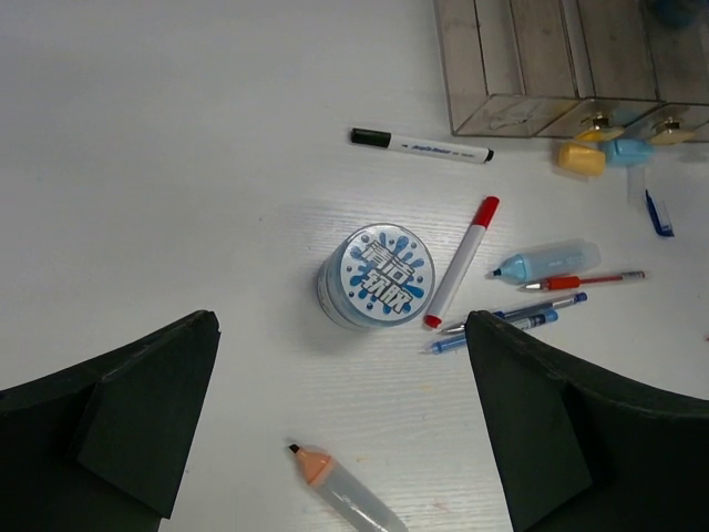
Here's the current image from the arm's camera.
Prompt: How far apart are the jaw tips and the orange-tipped stick at (343,493)? Answer skip if you can't see it.
Response: 20.3cm

Prompt: my fingertips and the blue stick at (548,263), less than 60cm apart? Answer skip if you can't see it.
Response: yes

Prompt: Left of the end effector or right of it, where's the red marker at (462,261)? Answer skip if you can't see it.
Response: right

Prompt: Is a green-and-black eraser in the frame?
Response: no

